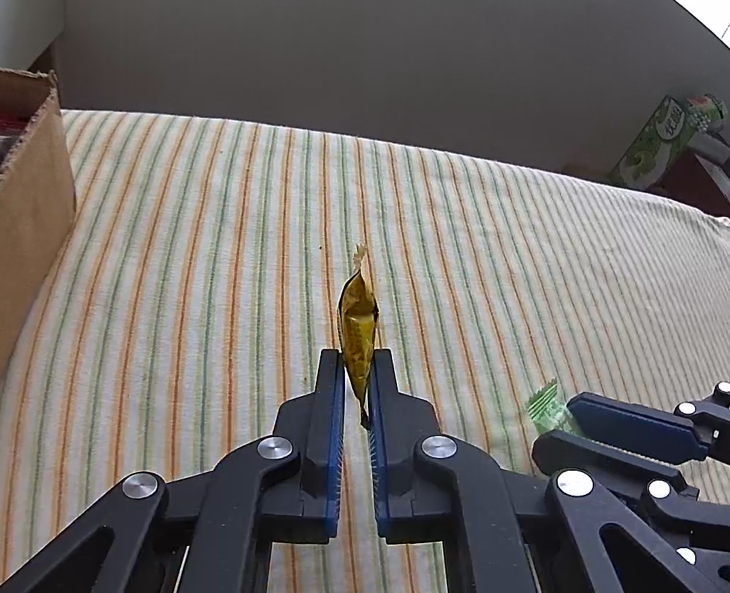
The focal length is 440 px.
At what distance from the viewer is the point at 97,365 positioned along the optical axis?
127mm

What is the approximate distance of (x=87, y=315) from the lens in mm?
135

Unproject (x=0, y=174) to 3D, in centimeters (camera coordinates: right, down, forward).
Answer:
(-9.8, -2.9, 8.3)

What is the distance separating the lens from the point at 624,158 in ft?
2.67

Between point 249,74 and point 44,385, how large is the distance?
58.2 cm

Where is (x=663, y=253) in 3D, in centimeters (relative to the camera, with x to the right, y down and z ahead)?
(22.4, -2.6, 27.2)

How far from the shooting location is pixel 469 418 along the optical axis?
160mm

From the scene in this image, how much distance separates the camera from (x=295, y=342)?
6.18 inches

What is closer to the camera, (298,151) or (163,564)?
(163,564)

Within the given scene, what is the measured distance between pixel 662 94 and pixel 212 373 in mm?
951

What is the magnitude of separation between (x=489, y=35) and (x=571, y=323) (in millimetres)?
550

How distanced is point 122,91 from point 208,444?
639mm

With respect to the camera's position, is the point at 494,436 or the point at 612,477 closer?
the point at 612,477

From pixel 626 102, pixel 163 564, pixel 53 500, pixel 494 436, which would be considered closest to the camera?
pixel 163 564

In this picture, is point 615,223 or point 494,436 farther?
point 615,223

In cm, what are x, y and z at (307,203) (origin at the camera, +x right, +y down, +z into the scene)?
(-2.6, -4.2, 19.5)

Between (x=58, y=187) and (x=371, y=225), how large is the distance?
136 mm

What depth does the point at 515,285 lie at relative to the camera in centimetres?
20.8

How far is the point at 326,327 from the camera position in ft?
0.54

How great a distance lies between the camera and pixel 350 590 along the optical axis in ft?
0.37

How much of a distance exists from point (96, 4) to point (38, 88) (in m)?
0.52

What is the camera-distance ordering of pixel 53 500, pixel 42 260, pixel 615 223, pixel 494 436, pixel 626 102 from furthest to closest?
pixel 626 102
pixel 615 223
pixel 494 436
pixel 42 260
pixel 53 500

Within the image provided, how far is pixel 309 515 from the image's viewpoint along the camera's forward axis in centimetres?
6.8
